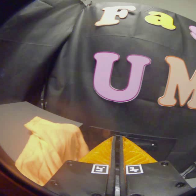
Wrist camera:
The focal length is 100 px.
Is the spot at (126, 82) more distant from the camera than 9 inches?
Yes.

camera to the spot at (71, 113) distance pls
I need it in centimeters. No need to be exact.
63 centimeters.

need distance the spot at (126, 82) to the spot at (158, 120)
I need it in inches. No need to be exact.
11 inches.

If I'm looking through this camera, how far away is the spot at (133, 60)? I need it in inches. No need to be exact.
17 inches.

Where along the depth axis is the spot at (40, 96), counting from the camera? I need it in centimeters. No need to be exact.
62 centimeters.

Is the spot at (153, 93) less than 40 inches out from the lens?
Yes.

